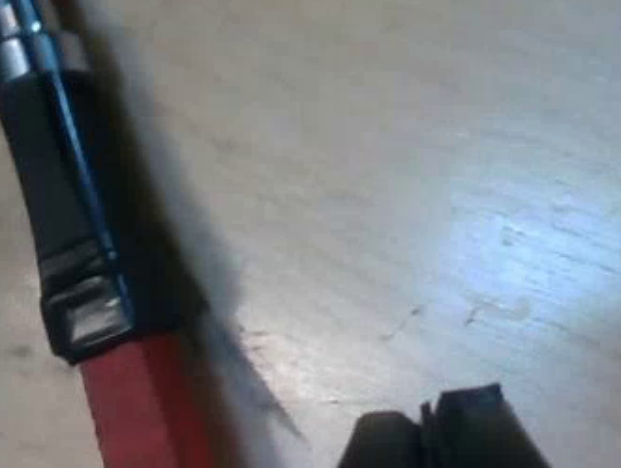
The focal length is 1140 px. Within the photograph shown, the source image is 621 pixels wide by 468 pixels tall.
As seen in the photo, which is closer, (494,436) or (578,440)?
(494,436)

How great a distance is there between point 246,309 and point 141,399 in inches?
1.39

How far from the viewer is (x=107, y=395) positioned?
28.6 cm

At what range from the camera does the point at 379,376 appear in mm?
285

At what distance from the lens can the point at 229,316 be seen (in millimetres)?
299

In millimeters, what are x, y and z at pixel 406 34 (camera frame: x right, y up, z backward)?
(23, 49, -281)

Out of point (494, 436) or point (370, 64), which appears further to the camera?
point (370, 64)

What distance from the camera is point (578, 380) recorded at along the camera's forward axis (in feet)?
0.88

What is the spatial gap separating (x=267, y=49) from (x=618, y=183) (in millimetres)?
95

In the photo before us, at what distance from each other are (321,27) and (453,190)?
0.175 feet

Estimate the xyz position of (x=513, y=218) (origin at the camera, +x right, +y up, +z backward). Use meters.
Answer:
(0.049, 0.004, -0.272)

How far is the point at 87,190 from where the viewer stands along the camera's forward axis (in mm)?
290

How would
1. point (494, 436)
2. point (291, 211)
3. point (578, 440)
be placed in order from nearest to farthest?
point (494, 436) → point (578, 440) → point (291, 211)

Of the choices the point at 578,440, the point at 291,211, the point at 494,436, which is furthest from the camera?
the point at 291,211

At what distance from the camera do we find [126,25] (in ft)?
1.01

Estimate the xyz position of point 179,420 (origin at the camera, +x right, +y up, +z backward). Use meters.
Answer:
(-0.032, -0.046, -0.286)

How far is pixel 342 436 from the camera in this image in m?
0.29

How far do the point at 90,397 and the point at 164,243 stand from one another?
0.145 feet

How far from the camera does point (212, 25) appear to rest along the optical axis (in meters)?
0.30

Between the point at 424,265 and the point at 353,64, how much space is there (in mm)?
53

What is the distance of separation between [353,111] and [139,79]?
0.06 m

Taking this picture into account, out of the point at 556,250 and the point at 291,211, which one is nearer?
the point at 556,250

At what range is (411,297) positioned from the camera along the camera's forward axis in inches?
11.09
